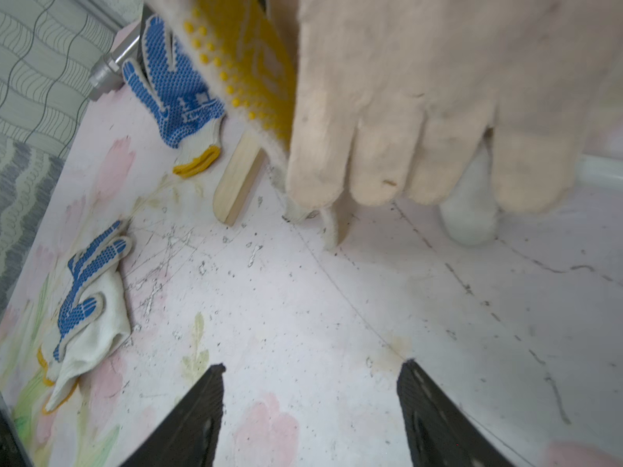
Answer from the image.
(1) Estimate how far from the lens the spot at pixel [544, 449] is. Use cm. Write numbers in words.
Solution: Twelve centimetres
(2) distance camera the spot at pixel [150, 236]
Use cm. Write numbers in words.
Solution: Thirty-two centimetres
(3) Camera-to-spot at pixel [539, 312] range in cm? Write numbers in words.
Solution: Thirteen centimetres
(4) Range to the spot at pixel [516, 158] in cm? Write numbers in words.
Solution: Twelve centimetres
